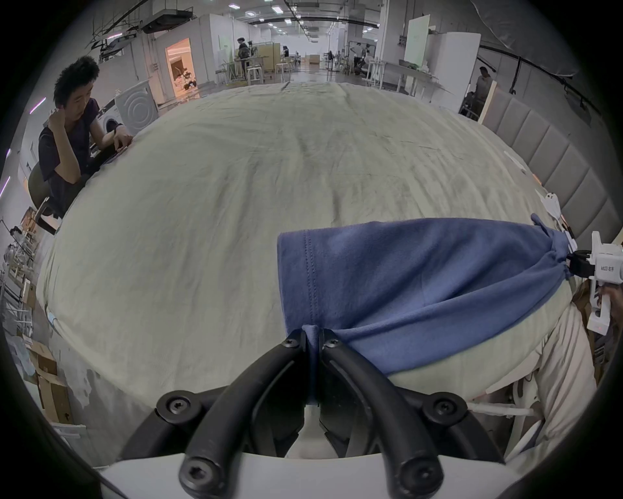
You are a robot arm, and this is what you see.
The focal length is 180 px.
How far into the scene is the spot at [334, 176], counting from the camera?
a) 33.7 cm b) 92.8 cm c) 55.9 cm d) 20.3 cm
d

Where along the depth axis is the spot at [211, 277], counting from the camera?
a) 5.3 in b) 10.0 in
a

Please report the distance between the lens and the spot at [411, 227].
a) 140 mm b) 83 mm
a

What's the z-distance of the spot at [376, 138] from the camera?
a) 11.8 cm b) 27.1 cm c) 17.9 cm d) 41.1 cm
b

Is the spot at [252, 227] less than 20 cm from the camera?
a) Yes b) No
a

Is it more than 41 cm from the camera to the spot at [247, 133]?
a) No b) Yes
a

